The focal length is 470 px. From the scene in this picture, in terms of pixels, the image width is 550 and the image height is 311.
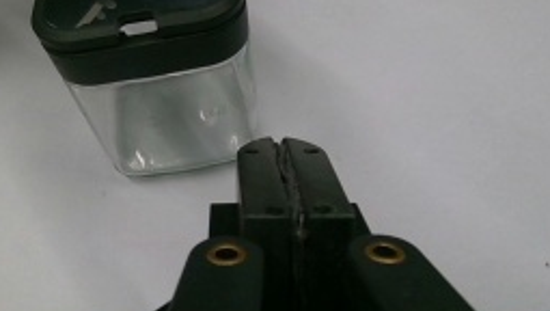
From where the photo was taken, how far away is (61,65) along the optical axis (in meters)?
0.153

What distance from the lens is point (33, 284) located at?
0.620 ft

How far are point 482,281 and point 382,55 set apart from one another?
0.417ft

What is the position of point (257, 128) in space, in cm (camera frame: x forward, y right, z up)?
(23.3, -0.9, 1.3)

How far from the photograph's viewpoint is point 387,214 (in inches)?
8.11

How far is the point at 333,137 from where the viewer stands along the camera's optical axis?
0.229 m

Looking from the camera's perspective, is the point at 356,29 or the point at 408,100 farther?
the point at 356,29

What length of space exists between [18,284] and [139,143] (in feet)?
0.255

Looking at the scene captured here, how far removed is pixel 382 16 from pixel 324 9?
34mm

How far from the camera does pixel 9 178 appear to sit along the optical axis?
0.218 m

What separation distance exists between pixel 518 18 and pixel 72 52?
245mm

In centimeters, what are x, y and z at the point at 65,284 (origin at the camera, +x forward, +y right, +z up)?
(18.9, -8.7, -5.3)

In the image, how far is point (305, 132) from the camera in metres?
0.231

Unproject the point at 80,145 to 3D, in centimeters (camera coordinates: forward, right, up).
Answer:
(22.8, -9.7, 0.5)

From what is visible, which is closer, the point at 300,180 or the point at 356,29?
the point at 300,180

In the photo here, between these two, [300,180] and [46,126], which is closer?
[300,180]

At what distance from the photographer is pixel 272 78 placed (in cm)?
25.1

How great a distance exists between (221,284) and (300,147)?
51mm

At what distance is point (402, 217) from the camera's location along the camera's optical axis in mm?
206

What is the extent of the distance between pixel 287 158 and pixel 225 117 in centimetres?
8.8

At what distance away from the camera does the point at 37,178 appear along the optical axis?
0.218 m

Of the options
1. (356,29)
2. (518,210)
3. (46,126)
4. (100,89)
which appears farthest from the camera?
(356,29)

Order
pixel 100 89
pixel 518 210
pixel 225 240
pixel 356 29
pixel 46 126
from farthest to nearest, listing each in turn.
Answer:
pixel 356 29
pixel 46 126
pixel 518 210
pixel 100 89
pixel 225 240
